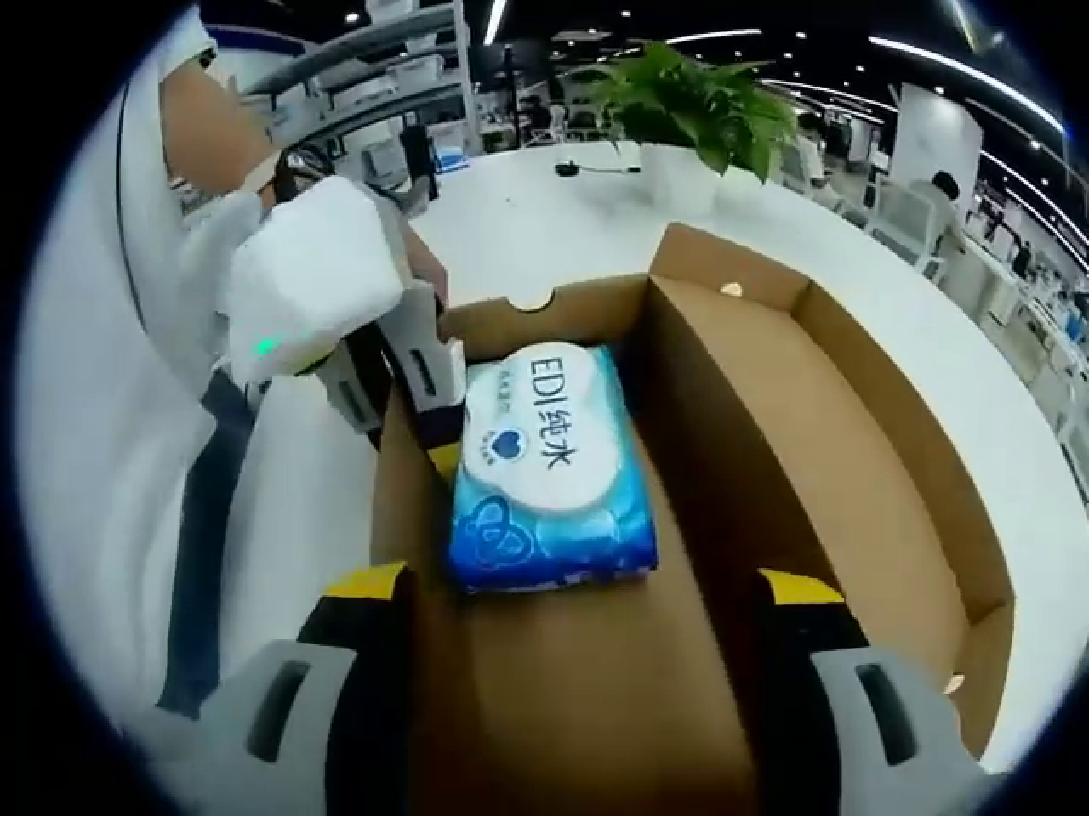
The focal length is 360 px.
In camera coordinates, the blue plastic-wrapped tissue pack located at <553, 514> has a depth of 0.15 m.
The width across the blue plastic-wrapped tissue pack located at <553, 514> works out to 0.09 m.
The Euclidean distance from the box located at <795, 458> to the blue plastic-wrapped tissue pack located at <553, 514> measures 0.10 m.
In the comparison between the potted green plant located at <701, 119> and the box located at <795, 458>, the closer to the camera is the box.
